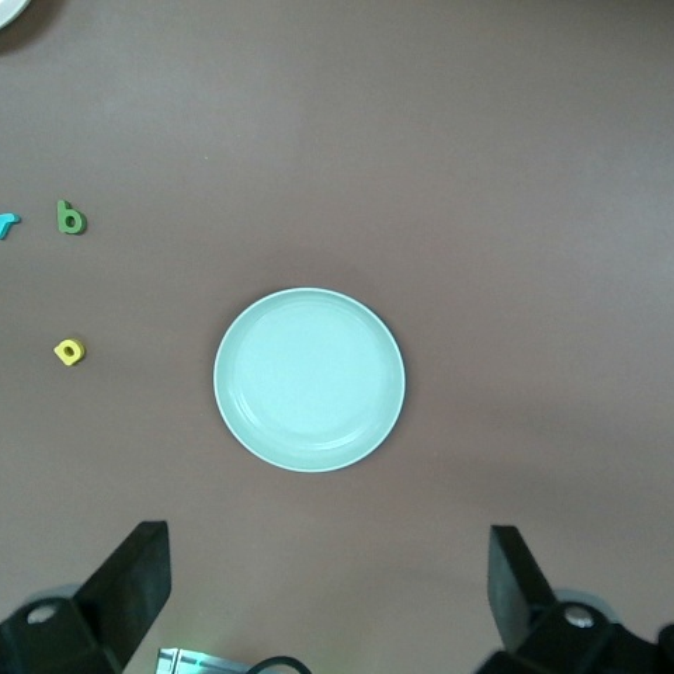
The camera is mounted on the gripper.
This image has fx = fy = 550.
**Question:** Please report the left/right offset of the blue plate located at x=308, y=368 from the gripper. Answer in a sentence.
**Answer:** To line the gripper up with the blue plate located at x=308, y=368, it needs to move 0.051 m left.

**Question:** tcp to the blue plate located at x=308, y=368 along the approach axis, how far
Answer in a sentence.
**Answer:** The forward offset of the blue plate located at x=308, y=368 from the gripper's fingertips along the gripper's pointing direction is 0.418 m.

